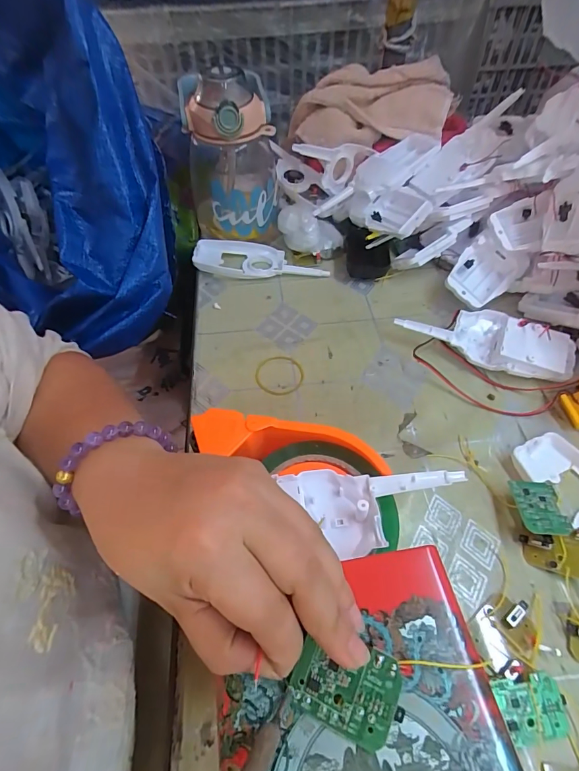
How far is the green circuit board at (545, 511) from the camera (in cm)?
28.6
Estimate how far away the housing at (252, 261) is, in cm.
49.0
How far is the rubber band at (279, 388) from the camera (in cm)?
39.0
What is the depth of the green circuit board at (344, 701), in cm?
16.1
